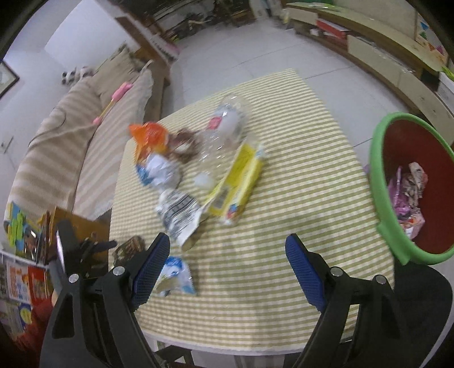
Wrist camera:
- Estimate the physical length of the yellow packet from the picture. No need to be exact.
- 12 cm
- Any idea how wide the yellow packet is? No need to be exact.
- 4 cm
- depth of the yellow packet
No need to be exact.
- 25 cm
